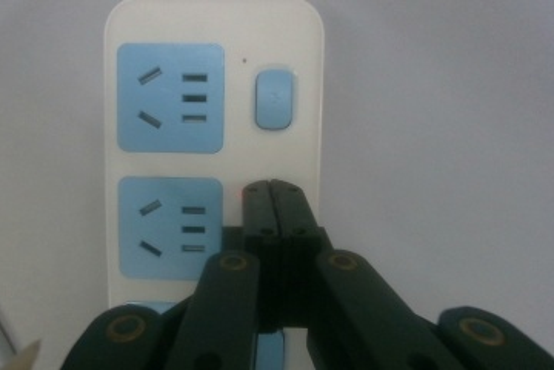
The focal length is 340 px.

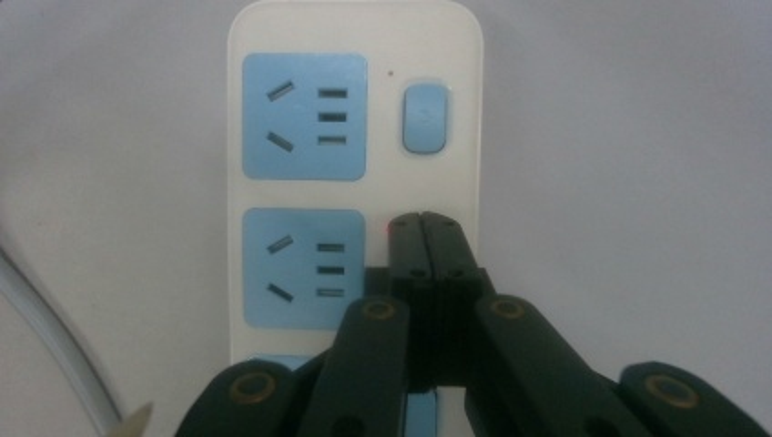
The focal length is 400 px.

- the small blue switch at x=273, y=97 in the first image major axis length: 1.8 cm.
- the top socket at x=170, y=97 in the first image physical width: 3.4 cm.
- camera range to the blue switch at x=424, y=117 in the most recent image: 10.5 cm.
